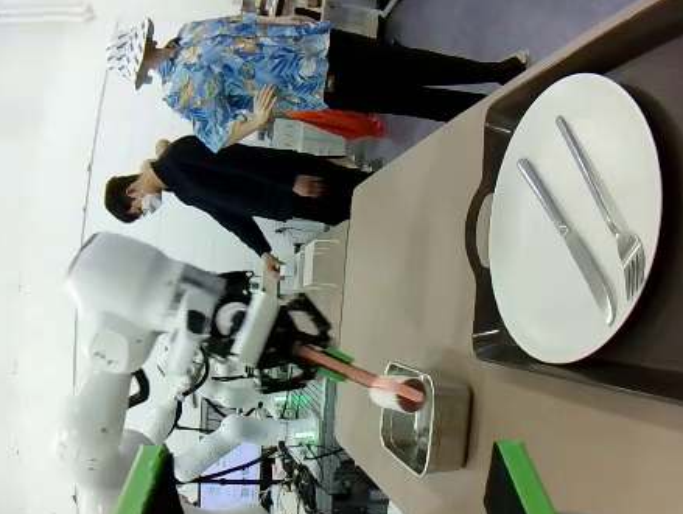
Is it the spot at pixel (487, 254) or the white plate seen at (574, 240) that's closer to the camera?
The white plate seen at (574, 240) is in front.
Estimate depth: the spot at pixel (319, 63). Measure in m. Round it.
2.0m from the camera.
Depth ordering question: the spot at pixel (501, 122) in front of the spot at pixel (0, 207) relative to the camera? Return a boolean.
true
